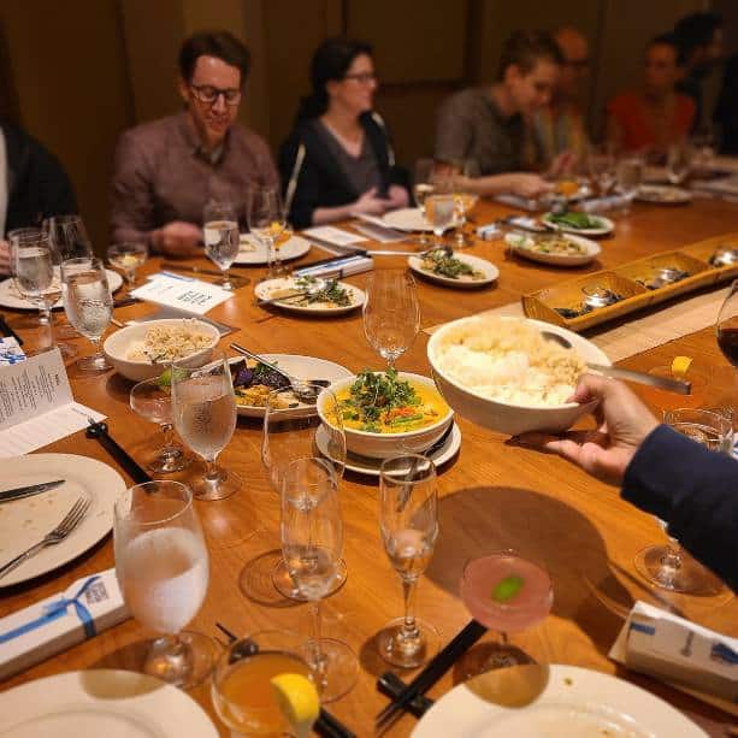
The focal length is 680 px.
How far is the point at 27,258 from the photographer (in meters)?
1.56

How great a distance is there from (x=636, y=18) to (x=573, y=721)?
661cm

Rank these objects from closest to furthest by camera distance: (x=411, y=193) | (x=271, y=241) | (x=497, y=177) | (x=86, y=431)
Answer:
(x=86, y=431), (x=271, y=241), (x=497, y=177), (x=411, y=193)

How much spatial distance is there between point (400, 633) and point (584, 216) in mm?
2069

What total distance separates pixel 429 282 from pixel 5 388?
1.20 metres

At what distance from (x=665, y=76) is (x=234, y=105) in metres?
3.01

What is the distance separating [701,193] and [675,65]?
5.08 ft

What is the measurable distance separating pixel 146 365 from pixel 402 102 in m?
4.26

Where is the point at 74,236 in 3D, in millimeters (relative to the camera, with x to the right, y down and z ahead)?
(-824, -370, 1914)

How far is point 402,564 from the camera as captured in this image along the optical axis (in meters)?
0.84

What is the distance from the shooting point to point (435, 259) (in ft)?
6.92

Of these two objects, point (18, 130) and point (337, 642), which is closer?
point (337, 642)

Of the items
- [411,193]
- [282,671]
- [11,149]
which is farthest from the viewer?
[411,193]

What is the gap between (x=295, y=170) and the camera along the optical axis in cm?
318

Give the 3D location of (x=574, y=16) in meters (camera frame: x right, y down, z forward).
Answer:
(1.71, -2.93, 5.68)

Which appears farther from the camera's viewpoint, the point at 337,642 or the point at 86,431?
the point at 86,431

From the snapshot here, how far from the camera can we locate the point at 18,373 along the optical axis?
1.32 meters

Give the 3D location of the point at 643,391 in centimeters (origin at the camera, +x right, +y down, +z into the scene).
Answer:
(58, 5, 145)

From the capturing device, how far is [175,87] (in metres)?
3.84

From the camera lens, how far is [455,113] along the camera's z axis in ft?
11.9

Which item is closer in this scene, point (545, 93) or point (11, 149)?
point (11, 149)

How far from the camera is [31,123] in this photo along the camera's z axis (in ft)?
11.9

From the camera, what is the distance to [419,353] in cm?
160
